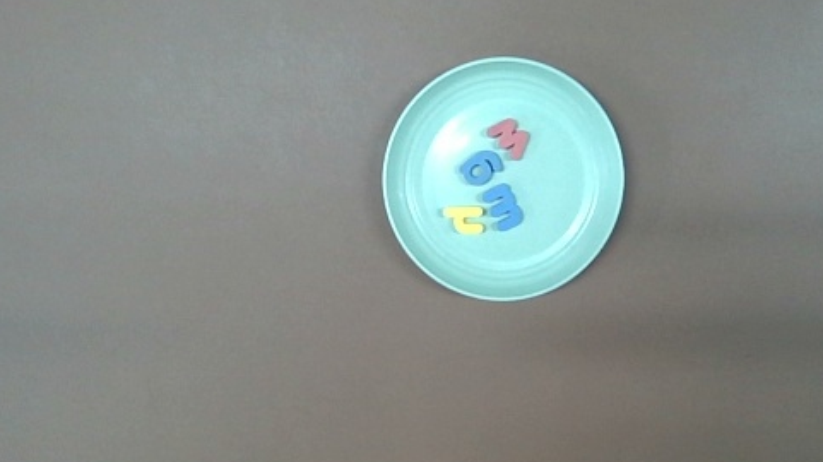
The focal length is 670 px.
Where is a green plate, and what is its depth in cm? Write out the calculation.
Position in the image: (575, 235)
Edges: (394, 125), (612, 233)
Apparent size = √((612 − 394)² + (233 − 125)²) = 243 px
True size ≈ 20.2 cm
Depth = focal length × true size ÷ apparent size = 670 × 20.2 ÷ 243 = 55.7 cm
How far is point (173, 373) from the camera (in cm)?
62.8
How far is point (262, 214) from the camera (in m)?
0.59
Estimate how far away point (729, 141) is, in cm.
55.7
